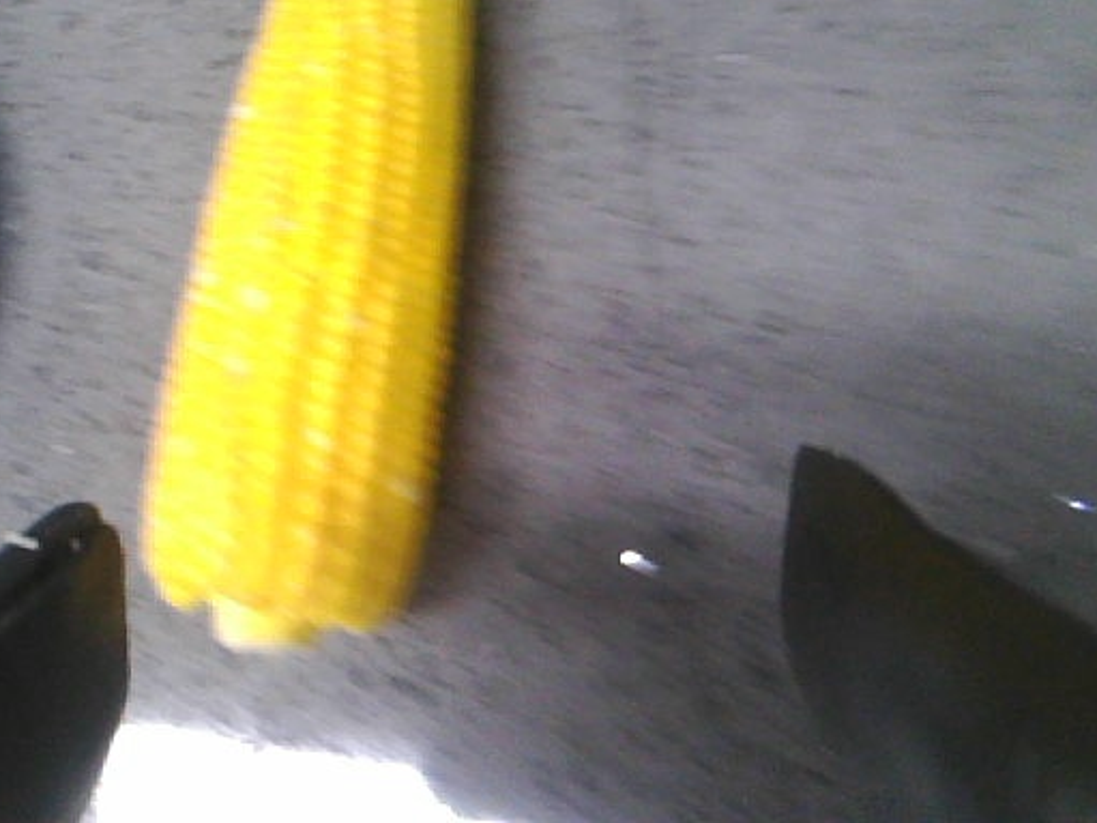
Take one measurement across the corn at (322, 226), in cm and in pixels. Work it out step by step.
Physical size ≈ 5.1 cm
Edge pixels: (204, 212), (456, 243)
Size in pixels = √((456 − 204)² + (243 − 212)²) = 254 px
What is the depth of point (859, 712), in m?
0.100
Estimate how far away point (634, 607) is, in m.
0.206
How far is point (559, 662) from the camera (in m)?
0.206
